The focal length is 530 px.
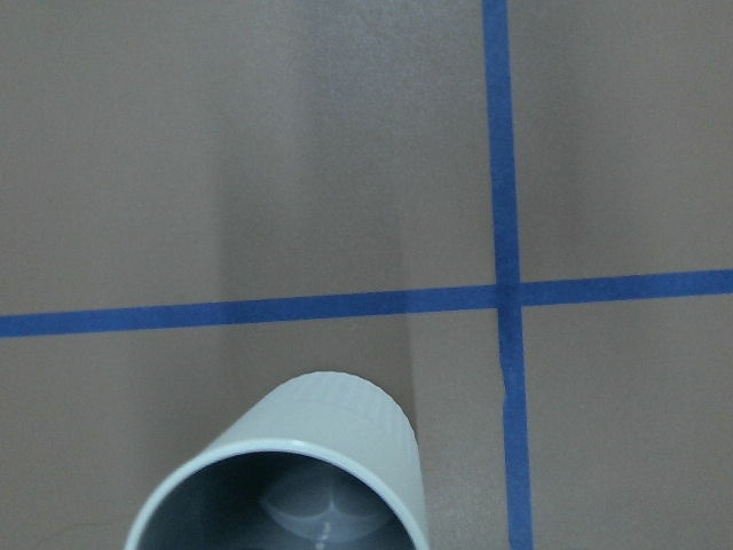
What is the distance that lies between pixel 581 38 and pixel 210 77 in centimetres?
15.8

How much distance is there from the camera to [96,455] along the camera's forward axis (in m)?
0.24

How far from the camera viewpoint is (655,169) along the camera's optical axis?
219 millimetres

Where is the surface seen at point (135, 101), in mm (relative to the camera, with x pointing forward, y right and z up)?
(233, -102, 76)

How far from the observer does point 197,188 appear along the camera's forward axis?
0.23m

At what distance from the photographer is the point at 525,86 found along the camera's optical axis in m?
0.22

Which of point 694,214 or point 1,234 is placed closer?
point 694,214

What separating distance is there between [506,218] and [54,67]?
0.690 ft

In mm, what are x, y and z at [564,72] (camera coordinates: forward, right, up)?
(219, 82, 83)

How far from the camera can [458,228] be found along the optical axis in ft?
0.74

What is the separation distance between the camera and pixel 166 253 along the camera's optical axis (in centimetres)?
23.6

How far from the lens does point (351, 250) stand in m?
0.23

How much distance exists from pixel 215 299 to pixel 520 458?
0.496 ft

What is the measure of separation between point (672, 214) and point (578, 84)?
2.63 inches

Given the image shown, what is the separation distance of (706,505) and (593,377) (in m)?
0.07

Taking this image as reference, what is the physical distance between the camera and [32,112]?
23.6cm

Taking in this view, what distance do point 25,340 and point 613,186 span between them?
0.27 m

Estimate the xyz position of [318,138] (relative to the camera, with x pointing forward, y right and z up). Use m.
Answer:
(0.228, -0.021, 0.058)

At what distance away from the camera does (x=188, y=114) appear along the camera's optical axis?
0.23 metres
